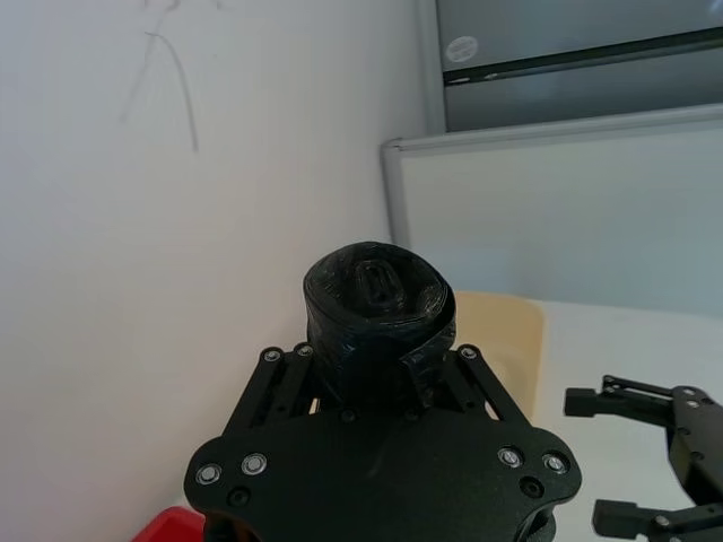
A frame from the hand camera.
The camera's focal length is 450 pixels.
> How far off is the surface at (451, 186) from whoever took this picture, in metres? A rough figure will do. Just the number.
0.81
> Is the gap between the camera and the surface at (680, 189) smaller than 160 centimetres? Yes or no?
Yes.
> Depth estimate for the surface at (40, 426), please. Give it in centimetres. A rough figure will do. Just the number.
32
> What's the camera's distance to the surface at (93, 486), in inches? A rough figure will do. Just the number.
14
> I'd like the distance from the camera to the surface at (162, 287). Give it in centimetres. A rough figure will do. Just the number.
41
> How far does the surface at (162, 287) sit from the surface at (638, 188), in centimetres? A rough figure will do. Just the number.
70
